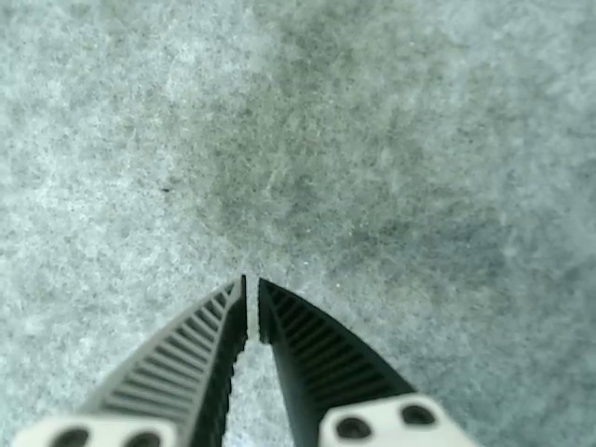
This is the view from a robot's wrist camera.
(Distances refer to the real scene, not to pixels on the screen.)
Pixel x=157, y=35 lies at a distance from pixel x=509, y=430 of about sixteen centimetres.
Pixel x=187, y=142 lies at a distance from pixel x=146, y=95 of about two centimetres.
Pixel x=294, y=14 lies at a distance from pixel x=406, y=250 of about seven centimetres.
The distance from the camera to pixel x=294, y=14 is twelve centimetres.
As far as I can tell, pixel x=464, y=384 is thirteen centimetres from the camera.
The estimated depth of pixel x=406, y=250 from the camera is twelve centimetres.
